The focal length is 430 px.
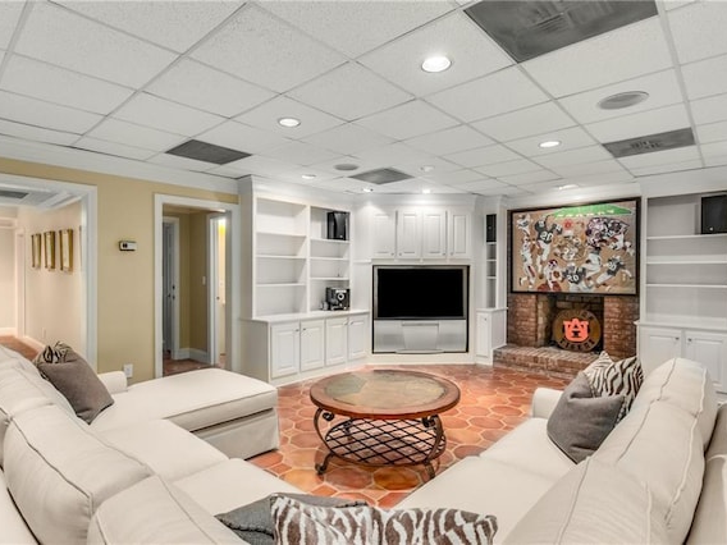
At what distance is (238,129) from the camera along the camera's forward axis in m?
3.41

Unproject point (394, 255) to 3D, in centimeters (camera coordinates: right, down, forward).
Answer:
(46, -25, 640)

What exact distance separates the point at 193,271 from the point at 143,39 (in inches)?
200

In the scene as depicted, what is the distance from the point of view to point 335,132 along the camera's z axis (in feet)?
11.4

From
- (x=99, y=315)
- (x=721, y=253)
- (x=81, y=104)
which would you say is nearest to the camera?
(x=81, y=104)

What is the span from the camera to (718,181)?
4.82 meters

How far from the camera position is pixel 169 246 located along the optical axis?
6933mm

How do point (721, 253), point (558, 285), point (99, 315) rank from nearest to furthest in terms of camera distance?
point (99, 315), point (721, 253), point (558, 285)

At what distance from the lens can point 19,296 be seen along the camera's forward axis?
8329 millimetres

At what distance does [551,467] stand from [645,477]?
103 centimetres

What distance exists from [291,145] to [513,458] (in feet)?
9.80

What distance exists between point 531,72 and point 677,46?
2.20ft

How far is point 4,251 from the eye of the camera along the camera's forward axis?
854 cm

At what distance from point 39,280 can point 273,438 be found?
6291 millimetres

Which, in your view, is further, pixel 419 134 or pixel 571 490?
pixel 419 134

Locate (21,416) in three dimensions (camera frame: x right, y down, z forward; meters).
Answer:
(-1.20, 0.50, 1.49)

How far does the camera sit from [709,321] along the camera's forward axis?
516 centimetres

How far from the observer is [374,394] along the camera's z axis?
314 cm

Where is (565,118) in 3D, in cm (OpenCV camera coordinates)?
(147, -113, 320)

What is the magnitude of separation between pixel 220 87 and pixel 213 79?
103 mm

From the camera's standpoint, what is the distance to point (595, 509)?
95cm

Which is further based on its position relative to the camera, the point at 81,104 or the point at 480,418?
the point at 480,418

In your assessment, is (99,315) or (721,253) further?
(721,253)
